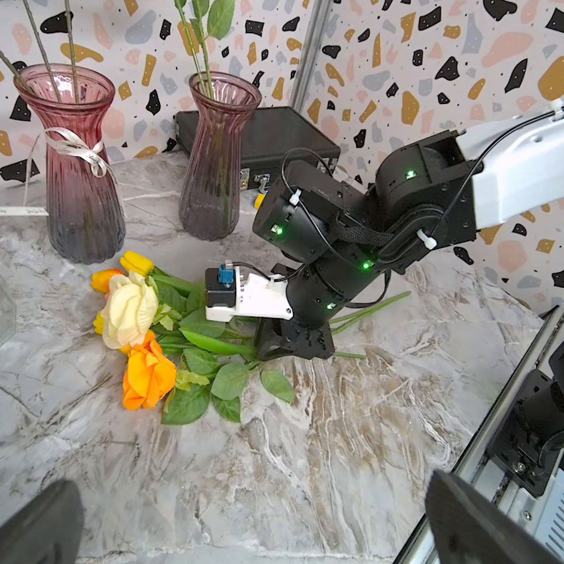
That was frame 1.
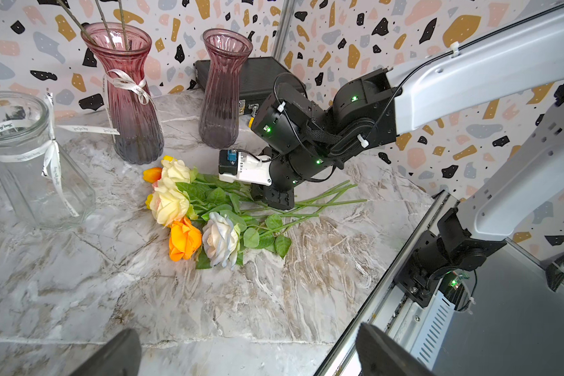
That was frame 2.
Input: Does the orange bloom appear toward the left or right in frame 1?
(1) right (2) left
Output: 2
